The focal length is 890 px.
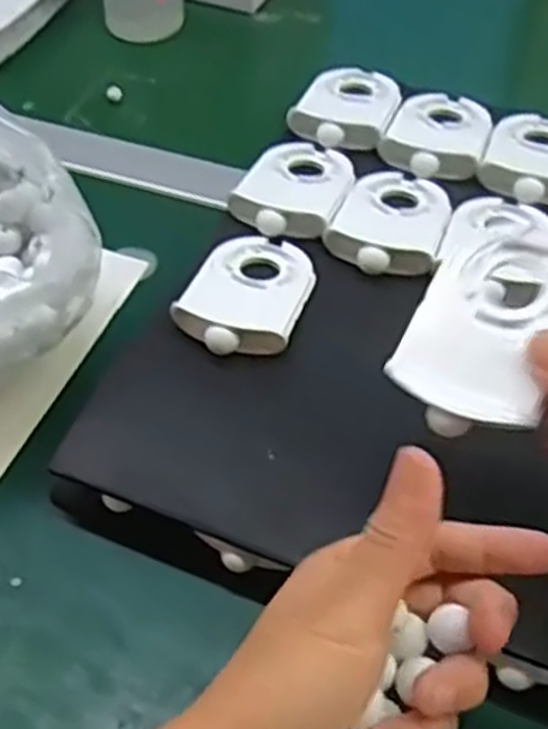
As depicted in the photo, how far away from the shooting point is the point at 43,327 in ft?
1.328

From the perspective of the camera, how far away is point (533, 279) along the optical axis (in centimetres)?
35.0

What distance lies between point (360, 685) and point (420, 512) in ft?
0.183

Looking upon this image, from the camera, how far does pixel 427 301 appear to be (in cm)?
35.8

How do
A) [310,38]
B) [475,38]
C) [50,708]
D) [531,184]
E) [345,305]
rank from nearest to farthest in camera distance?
[50,708] < [345,305] < [531,184] < [310,38] < [475,38]

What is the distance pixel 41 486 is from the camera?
16.60 inches

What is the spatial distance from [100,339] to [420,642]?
0.261 m

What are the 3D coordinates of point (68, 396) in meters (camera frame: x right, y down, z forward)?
(-0.108, 0.017, 0.460)

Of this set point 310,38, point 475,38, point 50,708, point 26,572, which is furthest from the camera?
point 475,38

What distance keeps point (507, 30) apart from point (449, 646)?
1.820 meters

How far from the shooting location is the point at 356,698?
0.267 m

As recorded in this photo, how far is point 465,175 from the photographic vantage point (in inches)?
20.91

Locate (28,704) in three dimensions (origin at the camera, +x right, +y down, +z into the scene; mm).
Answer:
(-99, 137, 345)

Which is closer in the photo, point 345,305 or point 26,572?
point 26,572

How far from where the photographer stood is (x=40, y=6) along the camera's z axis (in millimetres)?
712

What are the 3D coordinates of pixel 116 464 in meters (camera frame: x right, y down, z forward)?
(-0.071, 0.045, 0.392)

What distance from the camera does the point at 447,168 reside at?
53.0 cm

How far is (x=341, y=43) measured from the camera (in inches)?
77.17

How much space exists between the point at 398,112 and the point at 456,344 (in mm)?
272

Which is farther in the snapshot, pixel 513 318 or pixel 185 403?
pixel 185 403

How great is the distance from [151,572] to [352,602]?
0.490ft

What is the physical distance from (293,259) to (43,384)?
0.148 m

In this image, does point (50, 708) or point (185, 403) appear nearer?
point (50, 708)
